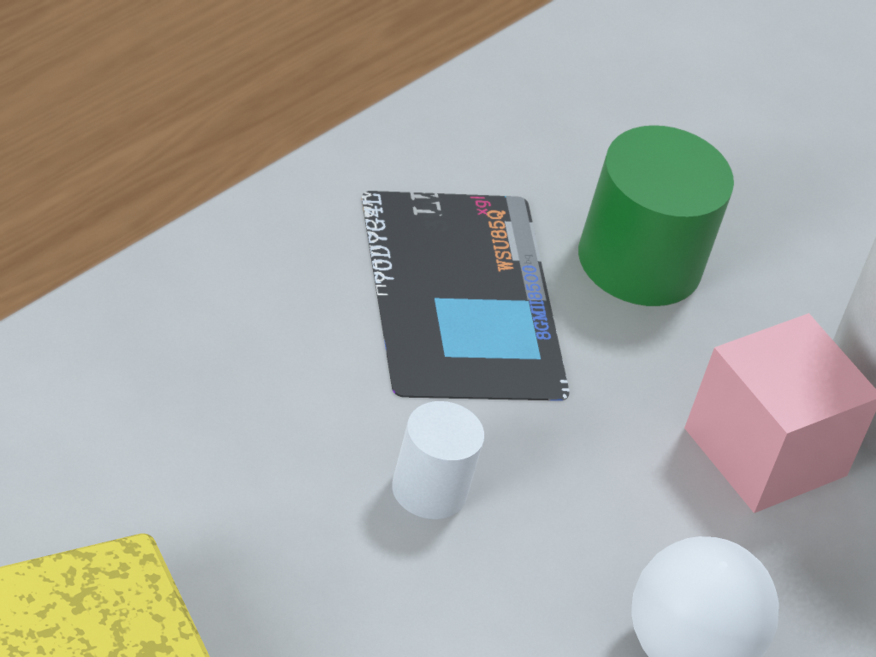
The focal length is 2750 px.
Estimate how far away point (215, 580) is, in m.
0.749
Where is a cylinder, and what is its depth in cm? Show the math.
Location: (654, 215)
Edges: (626, 301), (683, 130)
Size in pixels = sqrt((683 - 626)^2 + (301 - 130)^2) = 180 px
Real size ≈ 5.6 cm
Depth = focal length * real size / size in pixels = 2750 * 5.6 / 180 = 85.6 cm
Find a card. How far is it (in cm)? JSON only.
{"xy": [463, 297], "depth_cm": 84.0}
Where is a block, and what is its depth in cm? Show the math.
Location: (781, 411)
Edges: (715, 465), (847, 357)
Size in pixels = sqrt((847 - 715)^2 + (465 - 357)^2) = 171 px
Real size ≈ 5.0 cm
Depth = focal length * real size / size in pixels = 2750 * 5.0 / 171 = 80.4 cm
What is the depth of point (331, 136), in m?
0.880
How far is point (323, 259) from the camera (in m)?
0.841
